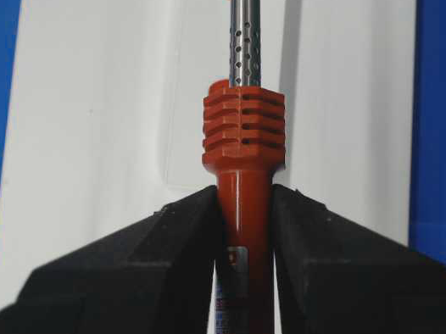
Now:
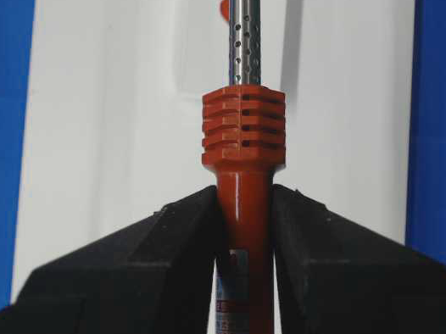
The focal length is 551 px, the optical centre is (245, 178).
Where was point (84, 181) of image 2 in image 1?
hidden
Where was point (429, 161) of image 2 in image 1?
[429, 248]
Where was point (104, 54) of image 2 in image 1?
[85, 138]
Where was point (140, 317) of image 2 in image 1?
on the gripper
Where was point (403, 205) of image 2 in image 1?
hidden
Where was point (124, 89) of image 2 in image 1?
[105, 175]
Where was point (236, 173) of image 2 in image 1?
moved
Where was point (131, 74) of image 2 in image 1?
[114, 158]
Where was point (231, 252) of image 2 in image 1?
moved
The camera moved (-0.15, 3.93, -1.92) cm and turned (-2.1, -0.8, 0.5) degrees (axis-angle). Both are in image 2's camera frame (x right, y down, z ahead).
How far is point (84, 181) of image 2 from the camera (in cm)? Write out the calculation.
Match in image 1: hidden, so can't triangulate
Estimated depth ~ 31.4 cm
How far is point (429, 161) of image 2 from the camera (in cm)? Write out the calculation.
Match in image 1: (429, 248)
Lens distortion: small
Without the rotation = (429, 248) rotated by (2.1, 0.8, -0.5) degrees = (437, 226)
Parallax in y = 226 - 161 = 65 px
Pixels from centre = 226 - 178 = 48 px
Depth = (focal length * move down - pixels from centre * move ahead) / parallax = (551 * 3.93 - 48 * (-1.92)) / 65 = (2165.43 - (-92.16)) / 65 = 2257.59 / 65 = 34.7 cm
